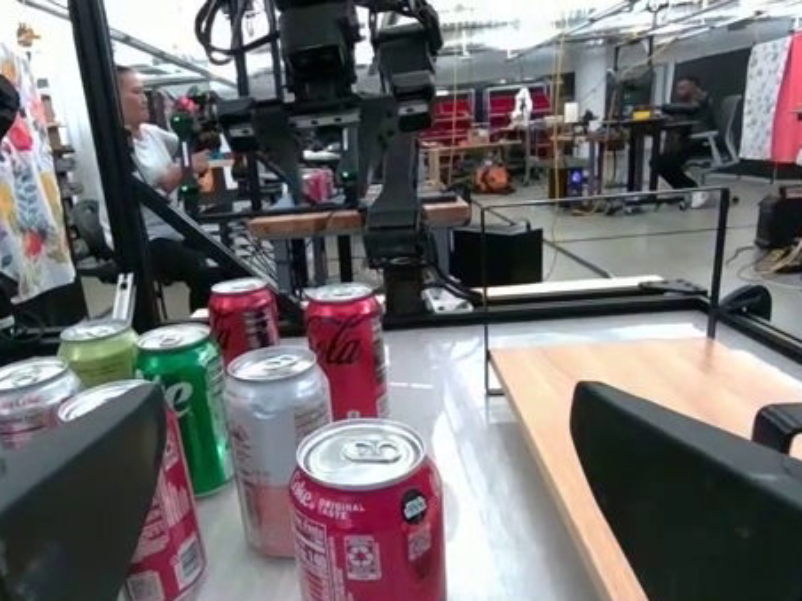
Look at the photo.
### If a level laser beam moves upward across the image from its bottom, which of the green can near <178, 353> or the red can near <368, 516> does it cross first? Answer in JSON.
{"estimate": "the red can"}

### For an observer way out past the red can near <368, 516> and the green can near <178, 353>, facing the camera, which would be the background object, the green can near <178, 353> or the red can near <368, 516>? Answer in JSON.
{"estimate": "the red can"}

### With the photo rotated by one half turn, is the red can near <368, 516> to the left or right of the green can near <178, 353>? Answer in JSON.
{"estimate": "left"}

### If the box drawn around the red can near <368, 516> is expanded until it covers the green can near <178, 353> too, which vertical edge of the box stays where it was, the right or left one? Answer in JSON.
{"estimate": "right"}

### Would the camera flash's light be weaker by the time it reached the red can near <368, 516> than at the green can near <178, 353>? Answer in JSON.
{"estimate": "no"}

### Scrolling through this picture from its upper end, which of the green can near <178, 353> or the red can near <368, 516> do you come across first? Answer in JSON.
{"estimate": "the green can"}

